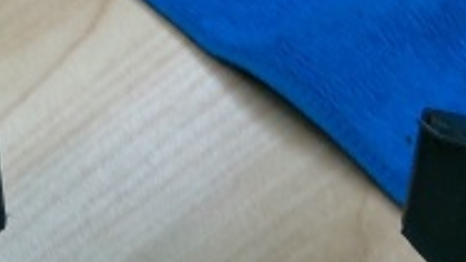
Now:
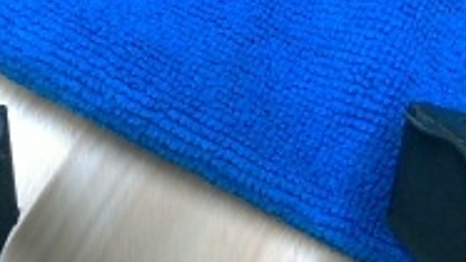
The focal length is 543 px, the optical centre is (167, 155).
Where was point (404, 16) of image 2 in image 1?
out of view
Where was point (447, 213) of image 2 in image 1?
on the gripper
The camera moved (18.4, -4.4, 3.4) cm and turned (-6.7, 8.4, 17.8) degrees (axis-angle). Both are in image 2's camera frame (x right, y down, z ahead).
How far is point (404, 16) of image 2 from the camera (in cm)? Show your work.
In image 1: out of view, so can't triangulate
Estimated depth ≈ 10.7 cm
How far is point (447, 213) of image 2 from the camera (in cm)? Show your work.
In image 1: it moves with the camera, so can't triangulate
Estimated depth ≈ 8.1 cm
